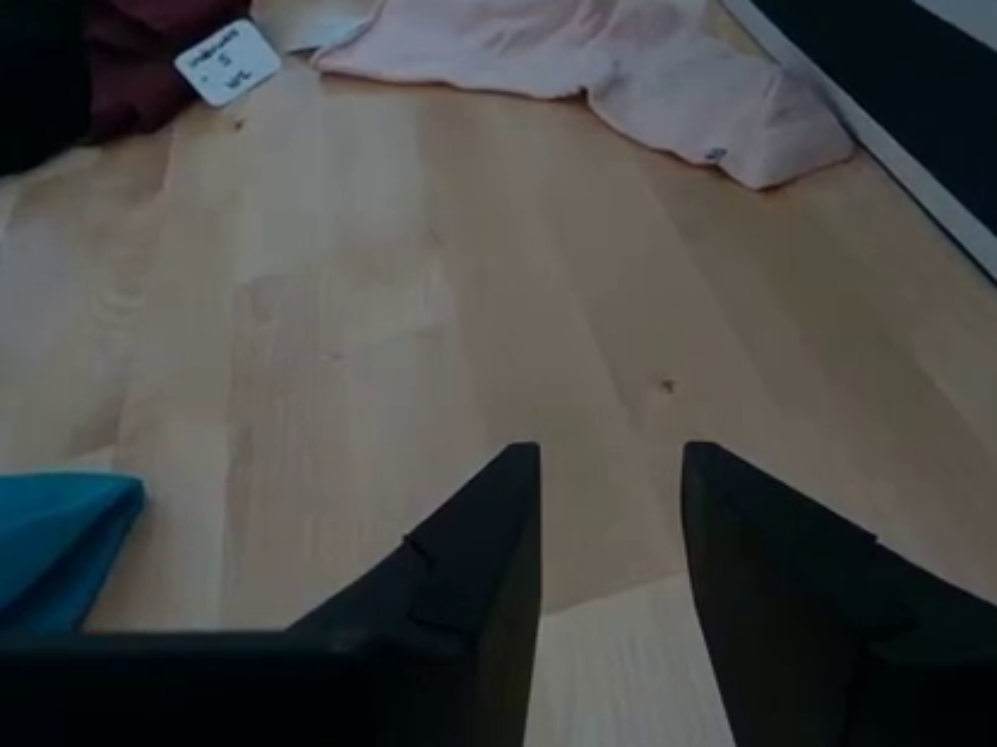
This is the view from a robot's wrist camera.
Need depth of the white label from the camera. Around 0.436 m.
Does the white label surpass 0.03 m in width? Yes.
